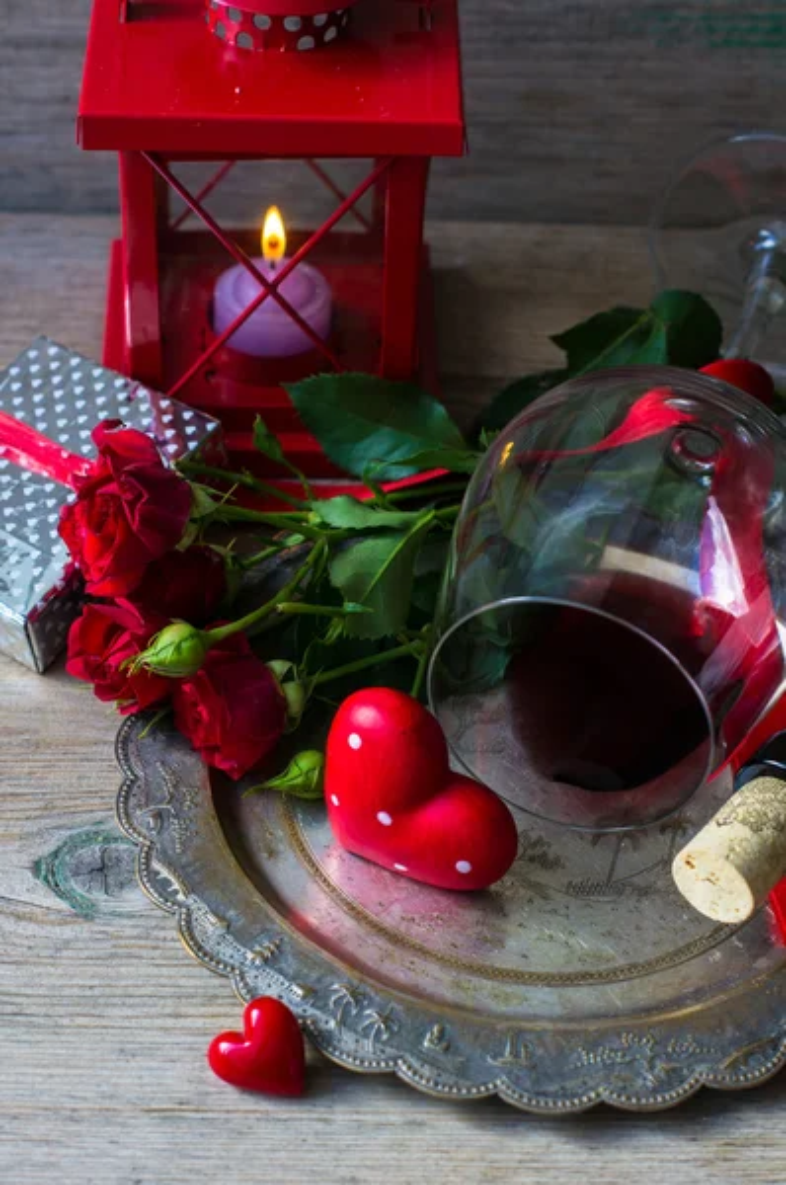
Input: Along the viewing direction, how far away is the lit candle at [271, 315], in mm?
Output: About 724 millimeters.
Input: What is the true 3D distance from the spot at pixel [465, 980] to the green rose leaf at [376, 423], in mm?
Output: About 178 millimeters.
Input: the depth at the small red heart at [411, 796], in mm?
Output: About 610 millimeters.
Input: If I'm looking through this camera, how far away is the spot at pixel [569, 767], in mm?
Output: About 651 millimeters.
